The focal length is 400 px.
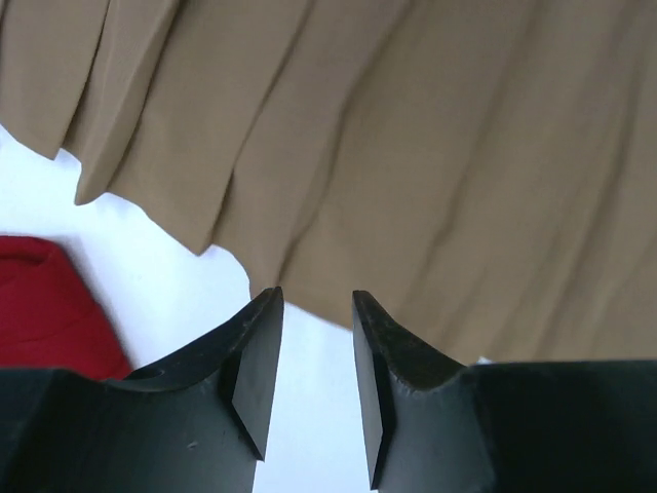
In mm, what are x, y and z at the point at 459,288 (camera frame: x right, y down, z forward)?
(86, 24, 269)

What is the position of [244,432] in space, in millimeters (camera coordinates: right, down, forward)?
(-19, 39, 85)

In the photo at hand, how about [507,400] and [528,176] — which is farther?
[528,176]

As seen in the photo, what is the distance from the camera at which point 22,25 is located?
0.248 m

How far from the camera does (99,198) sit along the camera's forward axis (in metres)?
0.297

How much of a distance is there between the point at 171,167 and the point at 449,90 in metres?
0.183

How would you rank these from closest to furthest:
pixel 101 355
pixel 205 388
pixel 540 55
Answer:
pixel 205 388 < pixel 540 55 < pixel 101 355

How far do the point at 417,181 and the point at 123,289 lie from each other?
0.805ft

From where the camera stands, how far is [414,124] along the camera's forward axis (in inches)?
9.20

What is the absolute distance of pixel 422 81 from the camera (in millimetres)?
224

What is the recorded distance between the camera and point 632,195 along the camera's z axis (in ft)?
0.745

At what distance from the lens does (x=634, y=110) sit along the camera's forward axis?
21.0 centimetres

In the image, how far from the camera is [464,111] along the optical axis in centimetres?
22.6

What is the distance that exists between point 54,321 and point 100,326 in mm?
32

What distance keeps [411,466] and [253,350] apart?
5.0cm

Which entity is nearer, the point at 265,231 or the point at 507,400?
the point at 507,400

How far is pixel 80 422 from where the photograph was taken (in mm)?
36
